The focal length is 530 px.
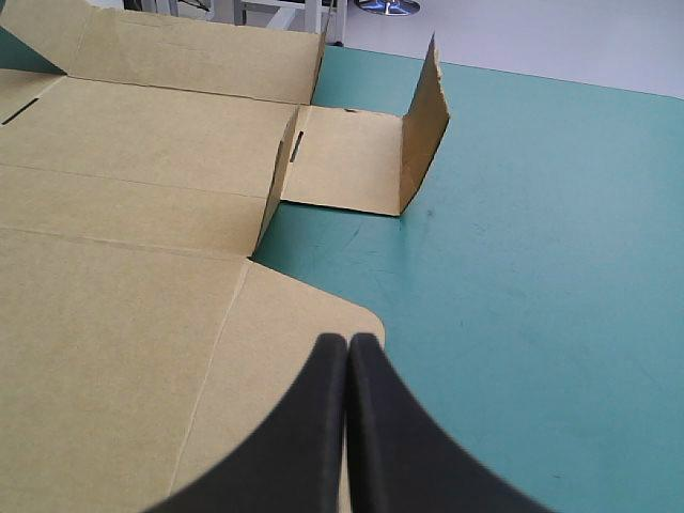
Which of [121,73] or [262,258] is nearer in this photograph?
[262,258]

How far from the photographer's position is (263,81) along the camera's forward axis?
586 mm

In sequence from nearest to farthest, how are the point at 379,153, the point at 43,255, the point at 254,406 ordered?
the point at 254,406
the point at 43,255
the point at 379,153

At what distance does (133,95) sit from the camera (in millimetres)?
568

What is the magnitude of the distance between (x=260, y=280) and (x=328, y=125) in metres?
0.239

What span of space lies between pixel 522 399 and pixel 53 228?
1.133 ft

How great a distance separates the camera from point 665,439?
0.301m

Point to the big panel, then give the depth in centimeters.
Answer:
(128,321), 33.4 centimeters

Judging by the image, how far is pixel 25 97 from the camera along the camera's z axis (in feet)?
1.793

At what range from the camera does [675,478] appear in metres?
0.283

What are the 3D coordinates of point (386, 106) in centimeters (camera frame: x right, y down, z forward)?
(5.2, -14.2, 59.9)

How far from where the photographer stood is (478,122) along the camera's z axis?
0.587m

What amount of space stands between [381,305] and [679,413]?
18.8 cm

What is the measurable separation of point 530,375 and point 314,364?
10.46 inches

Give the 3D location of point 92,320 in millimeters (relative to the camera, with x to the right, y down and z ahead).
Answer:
(-155, 55, 333)

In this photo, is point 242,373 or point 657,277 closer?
point 242,373

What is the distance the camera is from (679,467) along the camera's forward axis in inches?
11.36

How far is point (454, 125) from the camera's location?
0.577m
